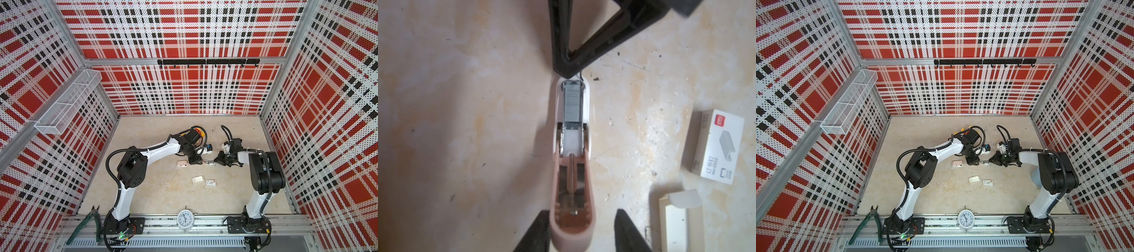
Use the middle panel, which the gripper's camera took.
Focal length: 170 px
How long is the white printed cardboard box at [712, 147] physically?

0.05 meters

Distance between the opened pale-pink plastic stapler at [572, 173] and the open white tray at [678, 224] please

0.11 meters

Depth of the opened pale-pink plastic stapler at [572, 173] from the viewer?

0.11 meters

